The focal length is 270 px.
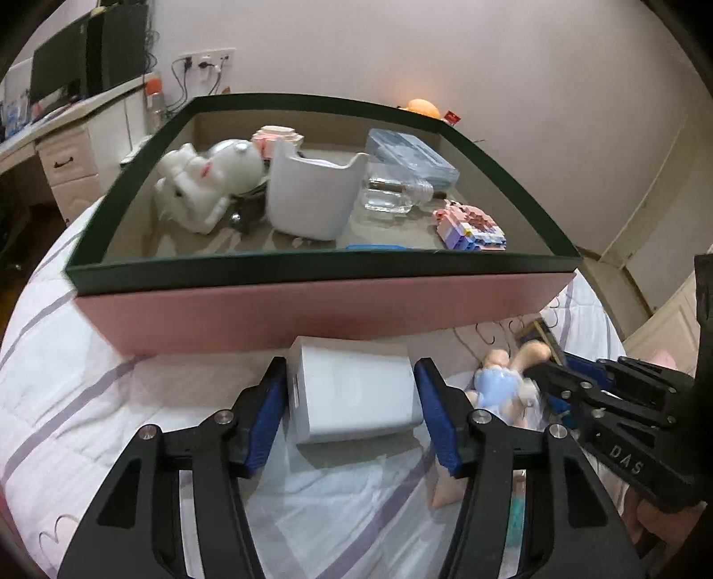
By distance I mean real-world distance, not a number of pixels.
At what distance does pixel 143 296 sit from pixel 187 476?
0.231 ft

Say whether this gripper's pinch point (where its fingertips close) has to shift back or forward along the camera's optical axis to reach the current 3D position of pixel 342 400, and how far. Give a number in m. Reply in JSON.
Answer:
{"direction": "back", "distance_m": 0.039}

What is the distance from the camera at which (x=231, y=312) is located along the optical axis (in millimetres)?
89

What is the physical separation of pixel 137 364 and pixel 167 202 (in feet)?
0.311

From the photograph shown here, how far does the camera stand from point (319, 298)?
9.5 cm

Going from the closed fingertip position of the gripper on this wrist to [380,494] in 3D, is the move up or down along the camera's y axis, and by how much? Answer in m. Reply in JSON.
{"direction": "down", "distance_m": 0.046}

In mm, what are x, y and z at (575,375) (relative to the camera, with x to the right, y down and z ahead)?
(119, 43, 104)

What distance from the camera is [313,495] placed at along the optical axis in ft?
0.276

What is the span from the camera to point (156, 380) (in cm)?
9.6

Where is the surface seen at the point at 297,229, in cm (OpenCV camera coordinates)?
(-2.9, -3.5, 14.7)

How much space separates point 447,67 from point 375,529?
56.00 inches

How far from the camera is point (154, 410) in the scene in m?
0.087

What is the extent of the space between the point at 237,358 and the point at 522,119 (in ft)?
5.485

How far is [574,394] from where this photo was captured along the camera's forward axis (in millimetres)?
101

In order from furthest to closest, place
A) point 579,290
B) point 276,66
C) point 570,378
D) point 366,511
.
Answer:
point 276,66, point 579,290, point 570,378, point 366,511

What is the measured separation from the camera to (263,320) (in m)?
0.097

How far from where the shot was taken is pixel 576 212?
1587 millimetres

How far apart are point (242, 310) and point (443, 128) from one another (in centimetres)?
30.0

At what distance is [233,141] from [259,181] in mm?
33

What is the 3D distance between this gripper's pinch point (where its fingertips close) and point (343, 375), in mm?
34

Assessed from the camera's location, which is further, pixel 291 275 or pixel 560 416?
pixel 560 416

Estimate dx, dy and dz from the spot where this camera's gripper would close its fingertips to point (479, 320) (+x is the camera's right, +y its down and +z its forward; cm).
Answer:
(7.7, -1.9, 2.1)

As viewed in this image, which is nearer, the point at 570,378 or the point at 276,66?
the point at 570,378

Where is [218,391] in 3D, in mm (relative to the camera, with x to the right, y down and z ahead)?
(-56, 41, 102)

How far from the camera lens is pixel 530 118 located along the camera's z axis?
1036 millimetres

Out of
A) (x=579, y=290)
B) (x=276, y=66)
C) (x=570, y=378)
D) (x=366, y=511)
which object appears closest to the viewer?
(x=366, y=511)
